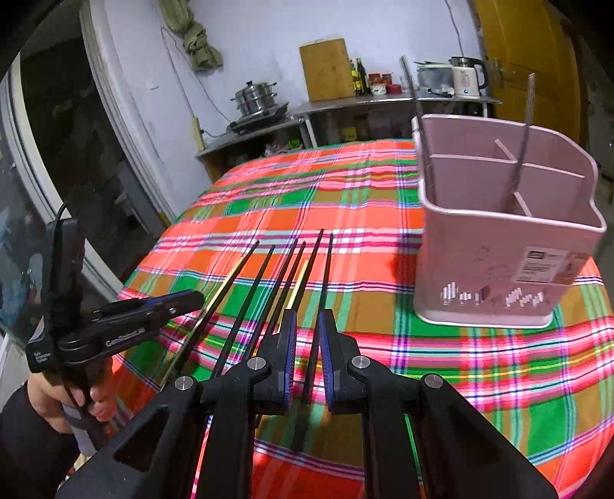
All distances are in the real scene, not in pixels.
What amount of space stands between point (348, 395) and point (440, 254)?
0.335ft

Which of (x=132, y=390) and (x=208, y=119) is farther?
(x=208, y=119)

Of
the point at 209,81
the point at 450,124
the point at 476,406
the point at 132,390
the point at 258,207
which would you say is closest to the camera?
the point at 476,406

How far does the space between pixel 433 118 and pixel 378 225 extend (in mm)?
151

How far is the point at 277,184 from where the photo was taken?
0.432 meters

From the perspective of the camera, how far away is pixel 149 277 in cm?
34.3

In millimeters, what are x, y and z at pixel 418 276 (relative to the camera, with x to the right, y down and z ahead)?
(105, 17, 201)

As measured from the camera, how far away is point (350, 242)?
0.876 feet

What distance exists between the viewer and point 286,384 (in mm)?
72

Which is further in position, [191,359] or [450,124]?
[191,359]

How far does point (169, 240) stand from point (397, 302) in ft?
1.374

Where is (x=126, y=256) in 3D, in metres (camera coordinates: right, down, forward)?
(-1.940, -0.009, 2.047)

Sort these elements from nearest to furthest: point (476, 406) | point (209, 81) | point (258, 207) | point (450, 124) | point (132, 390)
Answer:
point (476, 406) → point (450, 124) → point (132, 390) → point (258, 207) → point (209, 81)

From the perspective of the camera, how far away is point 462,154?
0.147 metres

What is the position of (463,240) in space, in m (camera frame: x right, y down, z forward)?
(0.089, -0.009, 0.110)

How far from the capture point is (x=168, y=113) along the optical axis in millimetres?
1017

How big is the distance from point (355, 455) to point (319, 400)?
0.170ft

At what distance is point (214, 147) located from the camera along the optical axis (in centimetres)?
126.0

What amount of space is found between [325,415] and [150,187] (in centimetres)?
147.2

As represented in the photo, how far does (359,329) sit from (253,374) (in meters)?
0.133

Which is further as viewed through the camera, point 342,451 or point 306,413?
point 306,413

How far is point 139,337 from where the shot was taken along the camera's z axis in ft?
0.409

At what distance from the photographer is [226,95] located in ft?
4.530
